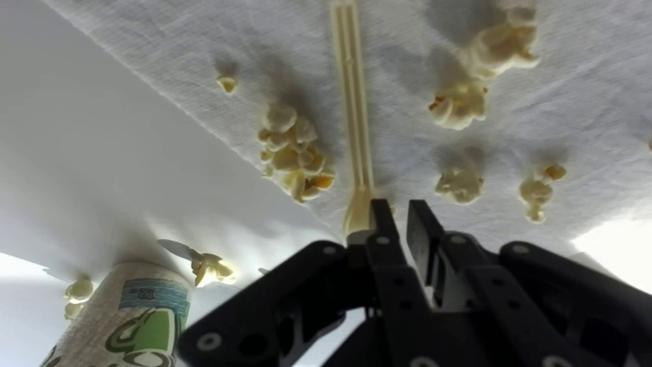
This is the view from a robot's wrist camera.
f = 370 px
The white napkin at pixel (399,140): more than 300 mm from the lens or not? No.
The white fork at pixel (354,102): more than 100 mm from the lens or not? Yes.
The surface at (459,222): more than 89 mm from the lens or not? Yes.
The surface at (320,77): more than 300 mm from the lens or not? No.
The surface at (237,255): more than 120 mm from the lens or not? Yes.
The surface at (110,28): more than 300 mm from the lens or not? No.
